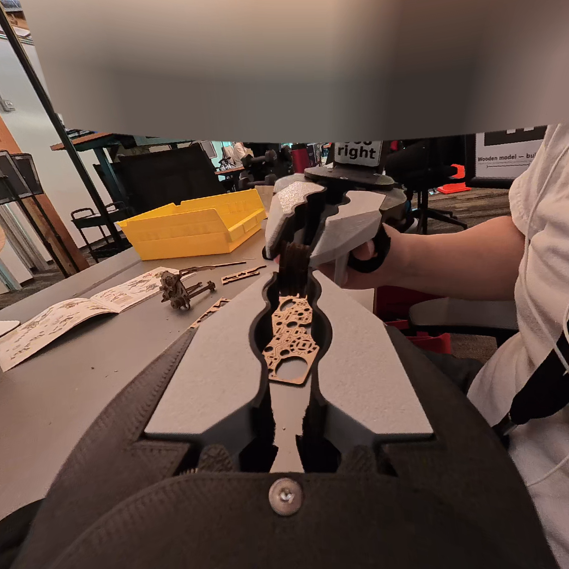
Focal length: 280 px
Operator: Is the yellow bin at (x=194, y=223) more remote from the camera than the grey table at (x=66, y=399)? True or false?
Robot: True.
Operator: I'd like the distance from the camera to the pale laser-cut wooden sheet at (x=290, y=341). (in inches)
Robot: About 11.9 inches.
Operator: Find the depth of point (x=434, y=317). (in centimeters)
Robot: About 46.2 centimeters.
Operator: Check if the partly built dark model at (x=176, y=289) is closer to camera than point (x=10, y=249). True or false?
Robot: True.
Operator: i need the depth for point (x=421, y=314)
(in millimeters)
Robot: About 480 millimeters.
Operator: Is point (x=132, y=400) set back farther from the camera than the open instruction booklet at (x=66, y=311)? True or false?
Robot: False.
